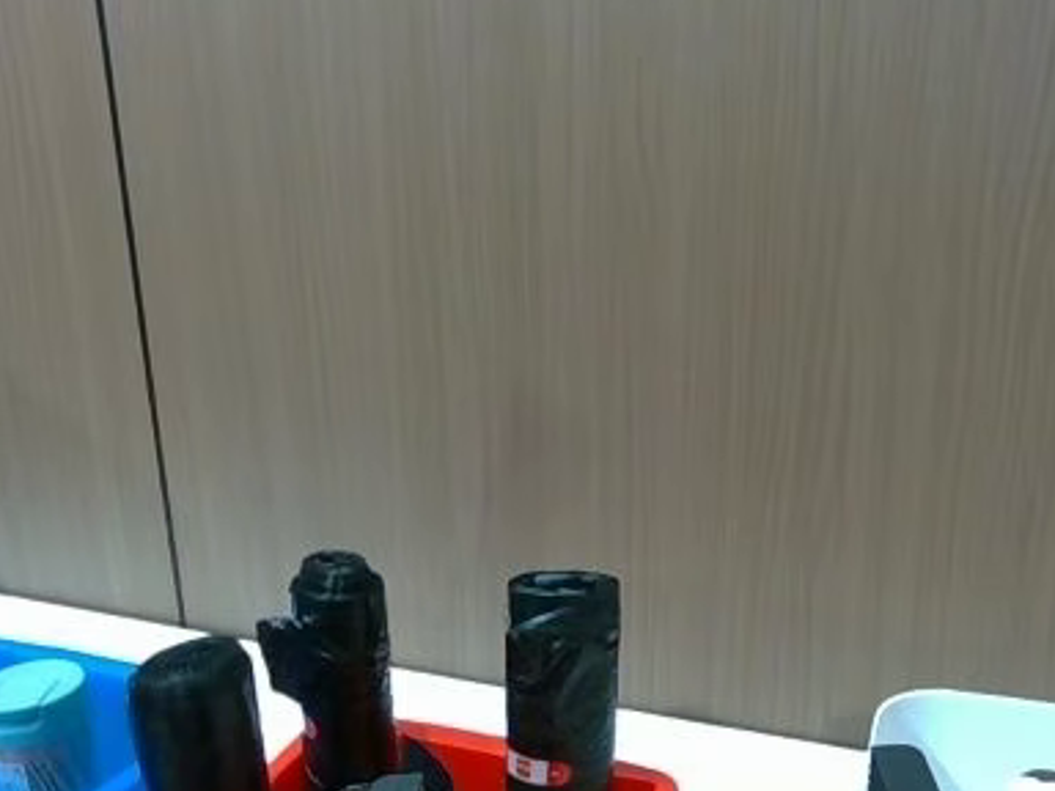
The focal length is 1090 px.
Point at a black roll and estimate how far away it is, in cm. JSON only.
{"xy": [564, 619], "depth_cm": 41.9}
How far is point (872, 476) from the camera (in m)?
0.568
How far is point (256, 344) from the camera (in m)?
0.662
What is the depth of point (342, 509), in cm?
67.9
